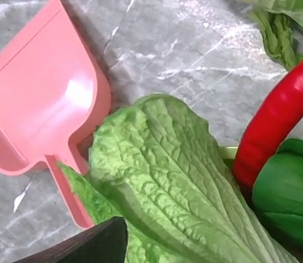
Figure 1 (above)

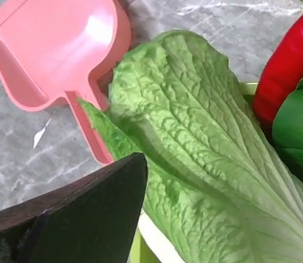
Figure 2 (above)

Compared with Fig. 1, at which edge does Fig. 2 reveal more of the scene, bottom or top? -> Bottom
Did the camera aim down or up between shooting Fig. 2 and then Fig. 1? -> Up
